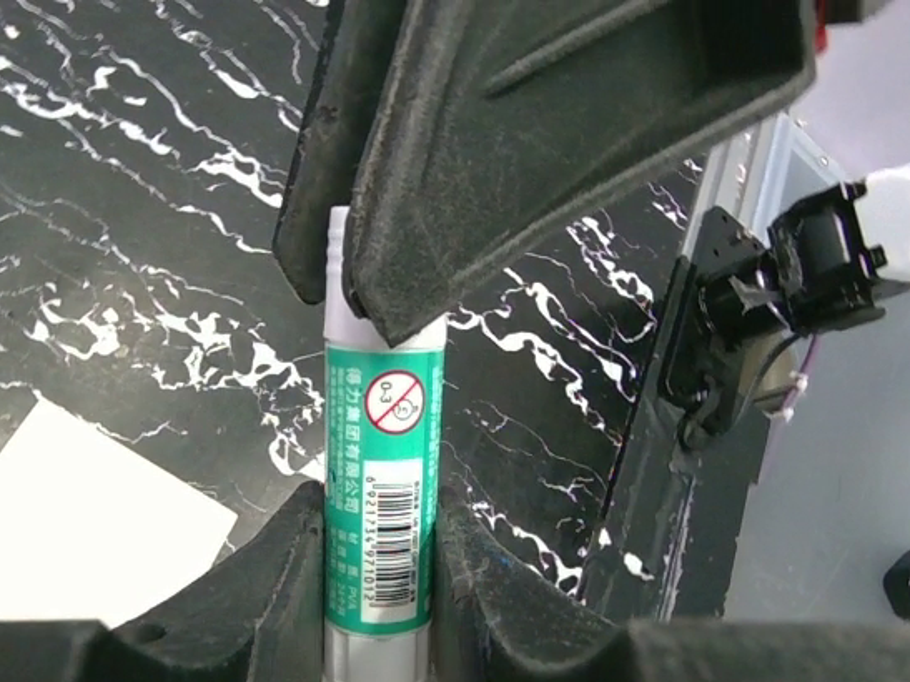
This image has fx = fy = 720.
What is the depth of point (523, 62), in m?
0.101
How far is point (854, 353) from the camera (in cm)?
66.6
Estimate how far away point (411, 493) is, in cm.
11.9
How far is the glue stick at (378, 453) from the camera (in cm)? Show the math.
Actual span ~ 1.8 cm
Edge pixels: (326, 453), (438, 453)
Span in pixels = 438 - 326 = 112 px
Distance = focal length * actual span / span in pixels = 720 * 1.8 / 112 = 11.6 cm
